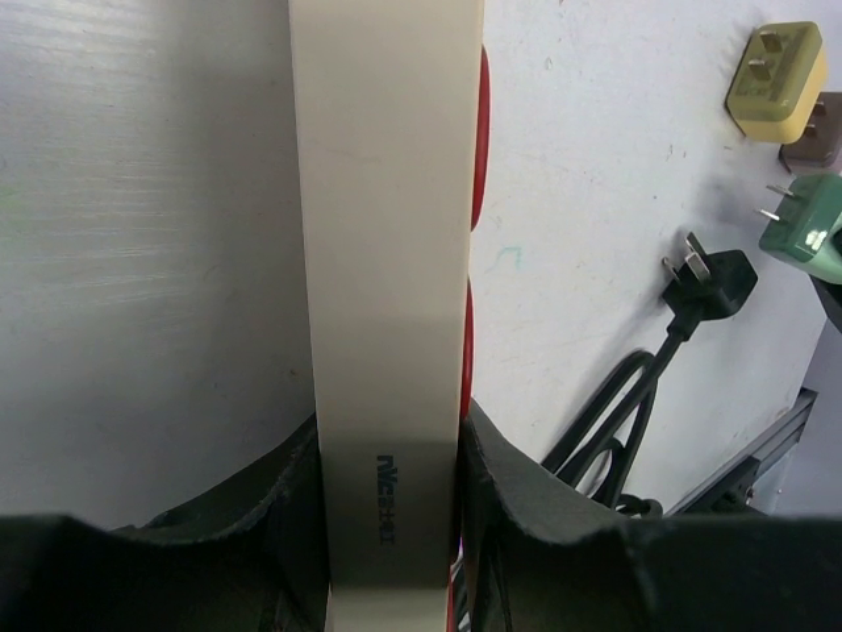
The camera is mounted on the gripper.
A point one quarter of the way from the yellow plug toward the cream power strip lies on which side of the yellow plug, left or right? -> left
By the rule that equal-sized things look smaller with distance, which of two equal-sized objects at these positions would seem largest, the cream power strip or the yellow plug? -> the cream power strip
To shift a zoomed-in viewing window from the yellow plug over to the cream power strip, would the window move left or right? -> left
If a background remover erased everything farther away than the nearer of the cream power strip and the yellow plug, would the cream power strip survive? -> yes
